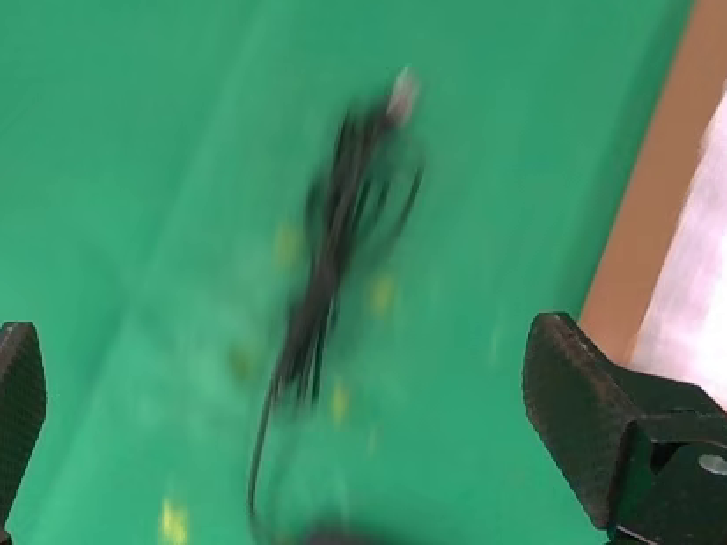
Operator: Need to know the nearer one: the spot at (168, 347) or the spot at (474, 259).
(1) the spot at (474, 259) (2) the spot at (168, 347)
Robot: 2
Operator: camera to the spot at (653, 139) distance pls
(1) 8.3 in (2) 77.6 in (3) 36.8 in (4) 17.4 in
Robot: 4
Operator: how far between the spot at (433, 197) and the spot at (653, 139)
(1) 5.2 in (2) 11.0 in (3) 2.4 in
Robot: 1
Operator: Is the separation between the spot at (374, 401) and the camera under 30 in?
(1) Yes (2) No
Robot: 1
